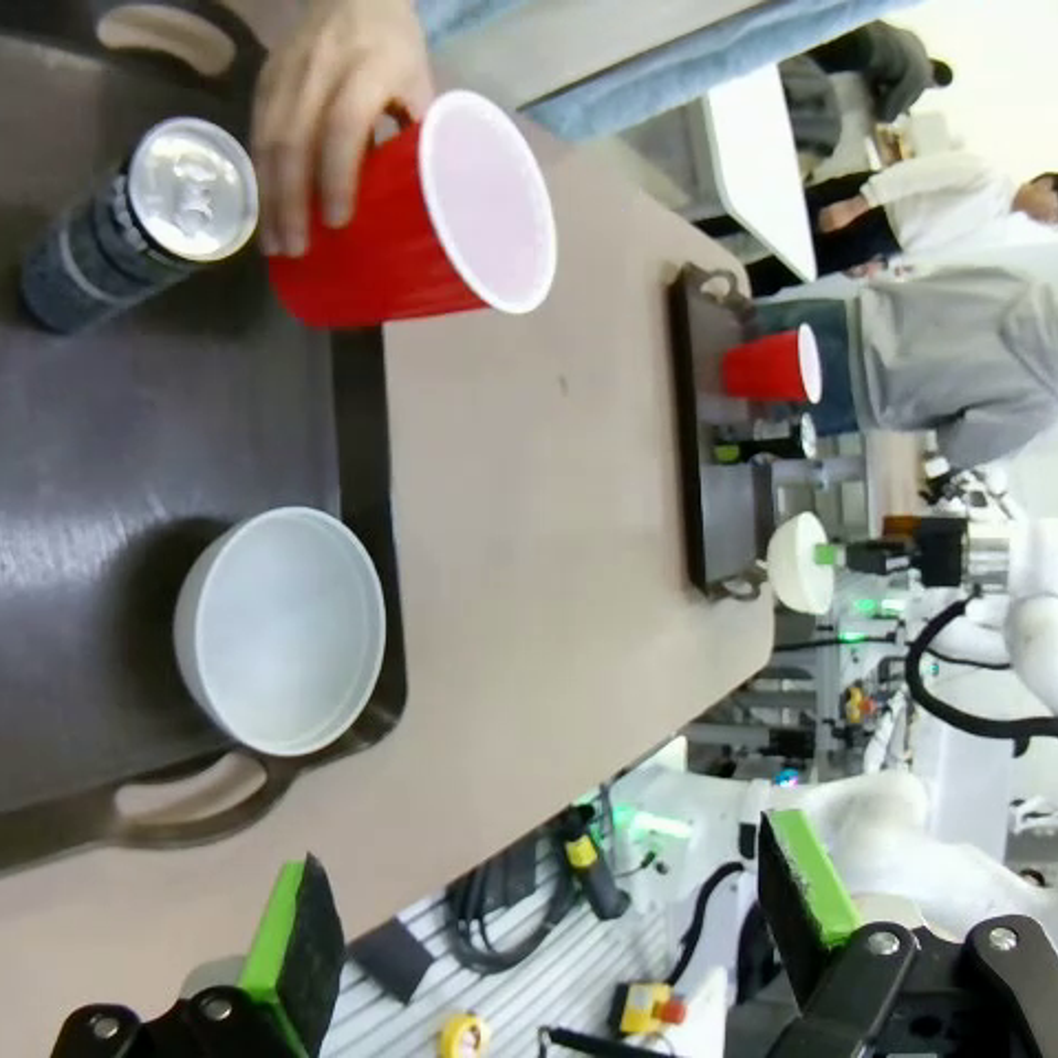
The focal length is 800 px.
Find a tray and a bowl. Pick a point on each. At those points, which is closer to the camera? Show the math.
Tray: pixel (54, 474), depth ≈ 31.4 cm
Bowl: pixel (278, 618), depth ≈ 39.7 cm
Compare the depths: 31.4 < 39.7
Answer: tray
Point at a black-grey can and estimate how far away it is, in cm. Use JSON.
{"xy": [175, 210], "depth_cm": 24.2}
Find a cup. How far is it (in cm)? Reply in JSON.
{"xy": [776, 364], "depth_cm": 91.6}
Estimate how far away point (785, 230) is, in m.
1.632
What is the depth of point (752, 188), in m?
1.449
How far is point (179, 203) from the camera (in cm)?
24.4
